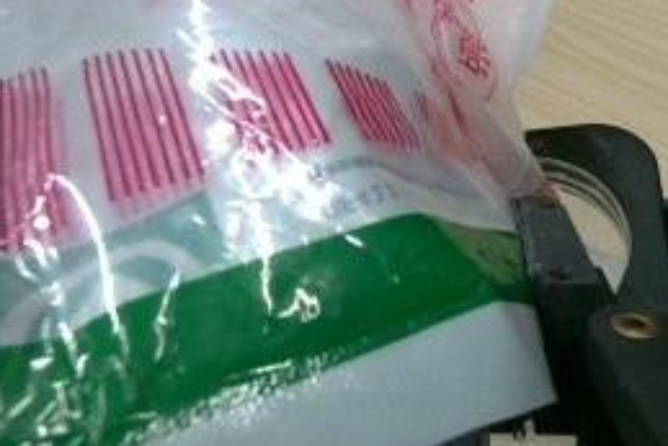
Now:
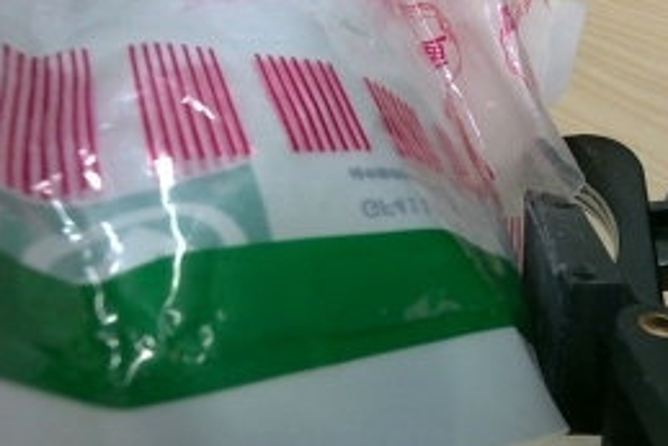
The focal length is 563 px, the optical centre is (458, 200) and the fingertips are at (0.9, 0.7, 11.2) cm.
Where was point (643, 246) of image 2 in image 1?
[657, 247]
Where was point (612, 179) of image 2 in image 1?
[623, 173]
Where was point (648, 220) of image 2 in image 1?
[663, 219]
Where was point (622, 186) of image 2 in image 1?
[634, 181]
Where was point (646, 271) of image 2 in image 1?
[661, 275]
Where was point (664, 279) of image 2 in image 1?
out of view
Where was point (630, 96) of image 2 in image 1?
[639, 78]
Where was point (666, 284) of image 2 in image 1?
out of view
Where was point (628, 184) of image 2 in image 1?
[640, 178]
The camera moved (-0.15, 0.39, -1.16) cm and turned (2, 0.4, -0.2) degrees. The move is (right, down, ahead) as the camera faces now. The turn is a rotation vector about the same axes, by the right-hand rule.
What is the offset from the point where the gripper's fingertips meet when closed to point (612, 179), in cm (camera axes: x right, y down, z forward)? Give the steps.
Match in image 1: (623, 173)
Lens distortion: small
Corrected for the turn = (623, 173) rotated by (-2, -0.4, 0.2) degrees = (619, 193)
Parallax in y = 193 − 179 = 14 px
Pixels from centre = 193 − 200 = -7 px
Depth = (focal length × move down − pixels from centre × move ahead) / parallax = (563 × 0.39 − (-7) × (-1.16)) / 14 = (219.57 − 8.12) / 14 = 211.45 / 14 = 15.1 cm
Right of the camera = (x − centre x) × depth / focal length = (612 − 458) × 15.1 / 563 = 4.1 cm
Down from the camera = (y − centre y) × depth / focal length = (179 − 200) × 15.1 / 563 = -0.6 cm
Offset = (right, down, depth) − fingertips = (4.1, -0.6, 15.1) − (0.9, 0.7, 11.2) = (3.2, -1.3, 3.9) cm
Between the fingers? no
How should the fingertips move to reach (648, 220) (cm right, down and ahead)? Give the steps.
Match in image 1: (663, 219)
Lens distortion: small
Corrected for the turn = (663, 219) rotated by (-2, -0.4, 0.2) degrees = (659, 239)
Parallax in y = 239 − 220 = 19 px
Pixels from centre = 239 − 200 = 39 px
Depth = (focal length × move down − pixels from centre × move ahead) / parallax = (563 × 0.39 − 39 × (-1.16)) / 19 = (219.57 − (-45.24)) / 19 = 264.81 / 19 = 13.9 cm
Right of the camera = (x − centre x) × depth / focal length = (648 − 458) × 13.9 / 563 = 4.7 cm
Down from the camera = (y − centre y) × depth / focal length = (220 − 200) × 13.9 / 563 = 0.5 cm
Offset = (right, down, depth) − fingertips = (4.7, 0.5, 13.9) − (0.9, 0.7, 11.2) = (3.8, -0.2, 2.7) cm
Between the fingers? no
